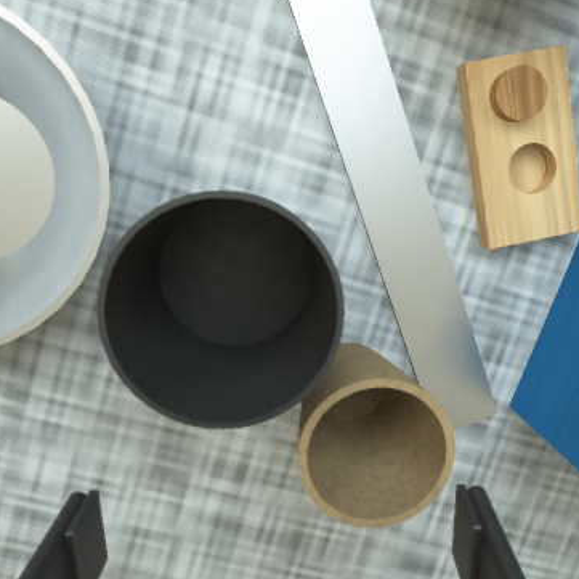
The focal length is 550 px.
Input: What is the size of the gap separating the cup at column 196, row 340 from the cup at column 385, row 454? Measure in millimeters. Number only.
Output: 10
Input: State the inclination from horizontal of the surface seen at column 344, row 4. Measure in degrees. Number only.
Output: 0
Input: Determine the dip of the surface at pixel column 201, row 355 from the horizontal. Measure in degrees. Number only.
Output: 88
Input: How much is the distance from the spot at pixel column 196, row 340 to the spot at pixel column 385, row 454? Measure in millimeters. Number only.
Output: 87
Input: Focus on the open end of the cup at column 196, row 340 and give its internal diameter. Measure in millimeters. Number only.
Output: 64
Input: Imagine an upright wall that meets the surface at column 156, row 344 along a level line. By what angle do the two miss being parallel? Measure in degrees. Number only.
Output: 1
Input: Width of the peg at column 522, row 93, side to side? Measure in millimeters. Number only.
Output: 21
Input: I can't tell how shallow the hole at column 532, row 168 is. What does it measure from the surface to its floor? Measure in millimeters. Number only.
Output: 9
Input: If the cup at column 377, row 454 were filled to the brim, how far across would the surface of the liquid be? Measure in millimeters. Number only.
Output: 46
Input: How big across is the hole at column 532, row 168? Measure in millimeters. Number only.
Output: 21
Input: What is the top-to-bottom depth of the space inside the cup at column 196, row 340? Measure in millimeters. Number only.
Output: 72
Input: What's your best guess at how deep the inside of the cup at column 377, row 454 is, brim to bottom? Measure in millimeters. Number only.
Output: 62
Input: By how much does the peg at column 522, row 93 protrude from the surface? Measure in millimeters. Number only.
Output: 7
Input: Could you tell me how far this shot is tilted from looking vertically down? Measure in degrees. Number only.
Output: 11
